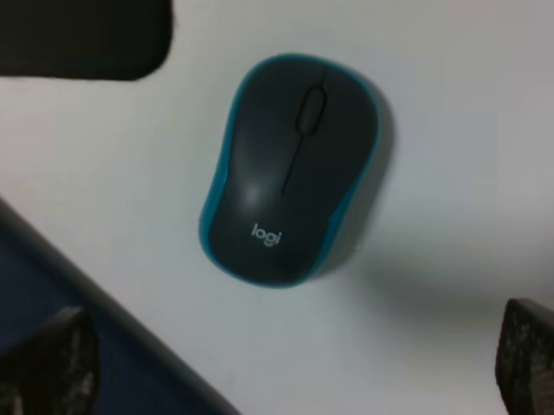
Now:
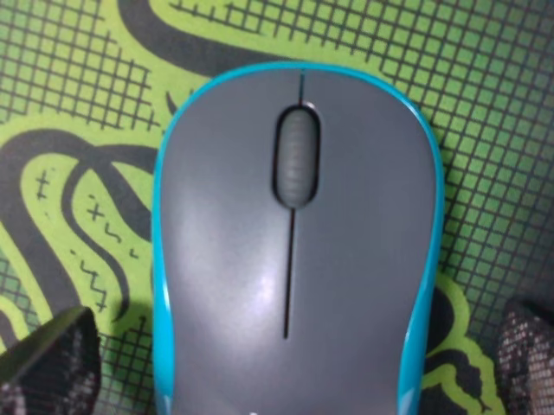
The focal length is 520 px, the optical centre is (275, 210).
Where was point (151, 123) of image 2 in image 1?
out of view
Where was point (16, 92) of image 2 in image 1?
out of view
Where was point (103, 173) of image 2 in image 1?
out of view
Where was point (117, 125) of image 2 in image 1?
out of view
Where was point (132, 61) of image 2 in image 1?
out of view
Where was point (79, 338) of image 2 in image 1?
on the gripper
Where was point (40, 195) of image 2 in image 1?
out of view
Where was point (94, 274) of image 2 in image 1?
out of view
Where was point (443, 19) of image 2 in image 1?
out of view
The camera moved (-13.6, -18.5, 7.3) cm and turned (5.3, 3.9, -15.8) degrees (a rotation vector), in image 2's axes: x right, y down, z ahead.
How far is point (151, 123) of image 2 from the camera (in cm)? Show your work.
Match in image 1: out of view, so can't triangulate
Depth by eye ≈ 12.1 cm
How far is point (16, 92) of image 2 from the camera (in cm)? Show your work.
Match in image 1: out of view, so can't triangulate
Depth by eye ≈ 12.3 cm
